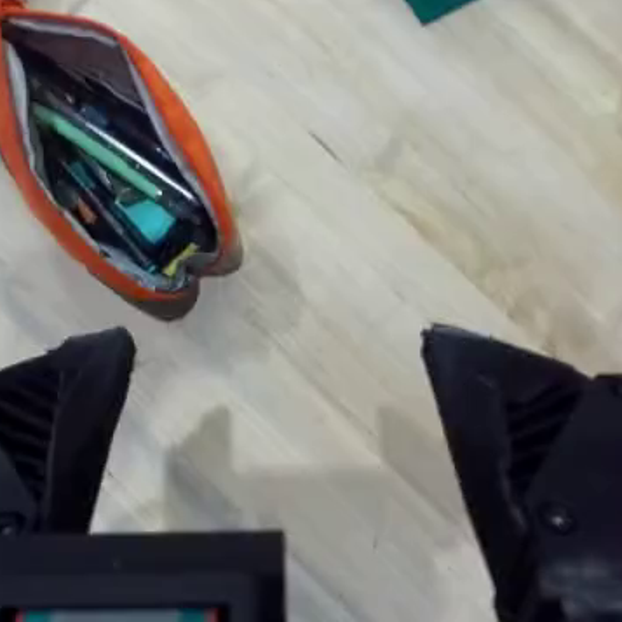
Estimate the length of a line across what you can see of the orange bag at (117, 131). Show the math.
Physical size: about 11.4 cm
Endpoints: (26, 200), (171, 91)
Size in the image = sqrt((171 - 26)^2 + (200 - 91)^2) = 181 px
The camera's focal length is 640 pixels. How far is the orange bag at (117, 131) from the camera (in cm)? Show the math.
Distance from the camera = focal length * physical size / size in the image = 640 * 11.4 / 181 = 40.3 cm
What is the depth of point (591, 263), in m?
0.47
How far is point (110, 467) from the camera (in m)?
0.42
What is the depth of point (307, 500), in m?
0.43
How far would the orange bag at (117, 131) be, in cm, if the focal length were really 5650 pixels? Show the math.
Distance from the camera = focal length * physical size / size in the image = 5650 * 11.4 / 181 = 355.9 cm
